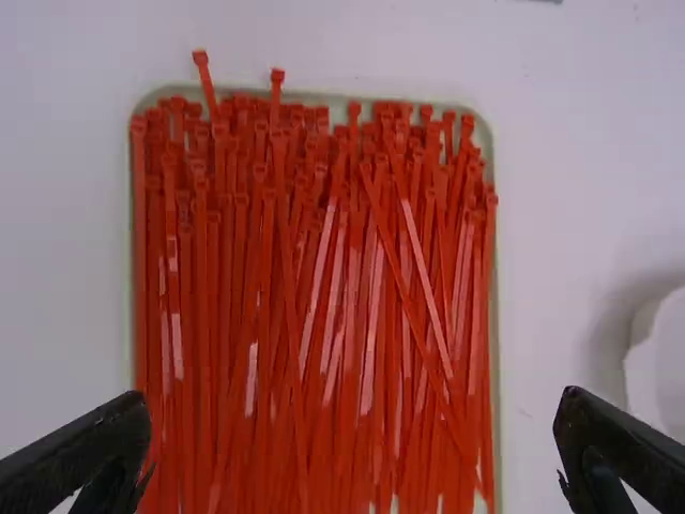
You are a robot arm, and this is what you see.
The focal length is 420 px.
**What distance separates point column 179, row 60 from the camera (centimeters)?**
28.7

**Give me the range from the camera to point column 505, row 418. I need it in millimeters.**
335

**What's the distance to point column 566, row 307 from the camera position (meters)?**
0.351

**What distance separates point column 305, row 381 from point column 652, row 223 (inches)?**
13.3

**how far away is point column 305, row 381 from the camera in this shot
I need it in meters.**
0.291

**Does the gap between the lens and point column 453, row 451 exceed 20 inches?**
No

